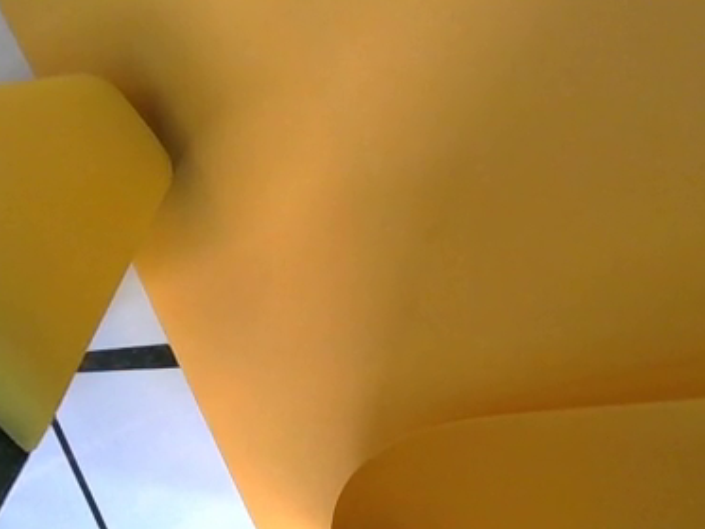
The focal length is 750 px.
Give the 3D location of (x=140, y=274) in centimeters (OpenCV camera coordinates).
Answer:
(-3.1, 0.2, 10.9)

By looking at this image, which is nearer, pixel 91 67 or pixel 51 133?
pixel 51 133

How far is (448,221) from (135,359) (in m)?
0.07

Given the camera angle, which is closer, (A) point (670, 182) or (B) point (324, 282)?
(A) point (670, 182)

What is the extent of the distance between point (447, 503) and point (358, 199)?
0.04 meters

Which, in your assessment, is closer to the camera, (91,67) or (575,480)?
(575,480)

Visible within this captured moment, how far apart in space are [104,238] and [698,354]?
57mm

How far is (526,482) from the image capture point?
0.244ft

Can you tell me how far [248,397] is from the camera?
10.3 centimetres

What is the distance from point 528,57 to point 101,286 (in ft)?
0.15

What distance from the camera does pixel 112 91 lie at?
0.09m

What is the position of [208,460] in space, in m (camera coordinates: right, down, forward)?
(-0.023, 0.031, 0.116)

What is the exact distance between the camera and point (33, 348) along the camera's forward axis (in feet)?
0.22

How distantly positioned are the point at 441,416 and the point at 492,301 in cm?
1.6

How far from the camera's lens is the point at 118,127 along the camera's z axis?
0.09 meters

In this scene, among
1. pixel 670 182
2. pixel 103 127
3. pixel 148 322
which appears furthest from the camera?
pixel 148 322

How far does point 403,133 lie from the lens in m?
0.07

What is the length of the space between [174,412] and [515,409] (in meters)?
0.06

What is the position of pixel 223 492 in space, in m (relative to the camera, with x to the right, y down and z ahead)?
(-0.021, 0.037, 0.117)

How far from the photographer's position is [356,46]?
0.07 metres

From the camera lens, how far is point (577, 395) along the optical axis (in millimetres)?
70

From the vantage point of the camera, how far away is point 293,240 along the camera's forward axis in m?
0.09

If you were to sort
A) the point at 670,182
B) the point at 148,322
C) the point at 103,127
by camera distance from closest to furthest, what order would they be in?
the point at 670,182 < the point at 103,127 < the point at 148,322
